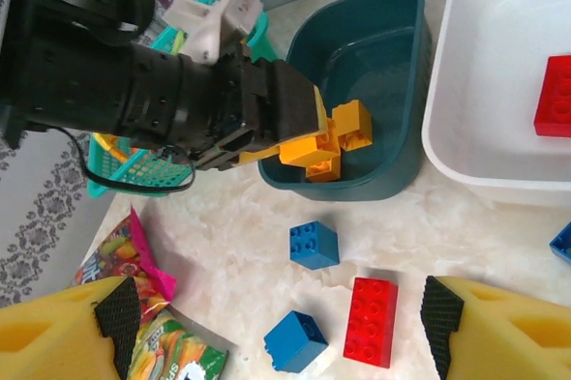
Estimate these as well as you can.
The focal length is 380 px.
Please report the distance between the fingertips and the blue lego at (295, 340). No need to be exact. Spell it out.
Two hundred fifty-seven millimetres.

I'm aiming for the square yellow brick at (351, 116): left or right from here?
Right.

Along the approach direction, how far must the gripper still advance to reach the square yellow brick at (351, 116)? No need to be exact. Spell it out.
Three hundred two millimetres.

